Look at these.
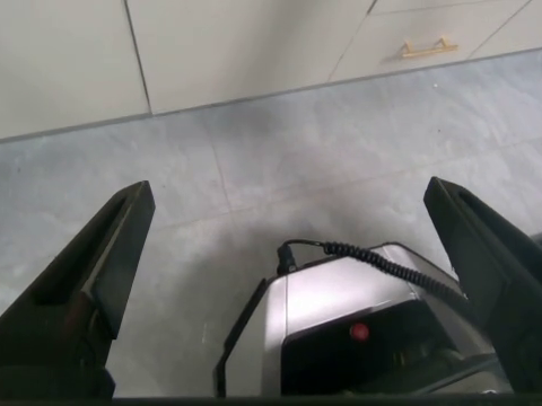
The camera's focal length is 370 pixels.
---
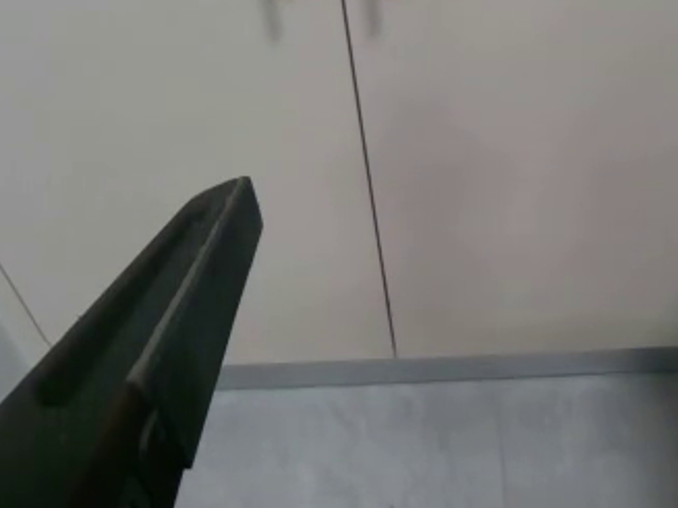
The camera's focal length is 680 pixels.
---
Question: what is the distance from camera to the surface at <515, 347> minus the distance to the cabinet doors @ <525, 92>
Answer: 21.7 cm

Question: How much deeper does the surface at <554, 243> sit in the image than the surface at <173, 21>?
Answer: 10.5 cm

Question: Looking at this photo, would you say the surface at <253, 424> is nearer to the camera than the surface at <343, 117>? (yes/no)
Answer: no

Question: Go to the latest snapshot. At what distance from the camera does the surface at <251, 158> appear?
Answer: 67.0 cm

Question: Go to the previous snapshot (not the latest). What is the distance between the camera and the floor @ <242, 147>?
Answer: 92.1 cm

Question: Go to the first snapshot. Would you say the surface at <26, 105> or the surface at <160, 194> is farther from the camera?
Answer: the surface at <160, 194>

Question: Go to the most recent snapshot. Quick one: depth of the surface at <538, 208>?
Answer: 66.9 cm

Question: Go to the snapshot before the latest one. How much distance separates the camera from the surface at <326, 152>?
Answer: 96.5 cm

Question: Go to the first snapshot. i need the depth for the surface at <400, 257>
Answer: 68.3 cm

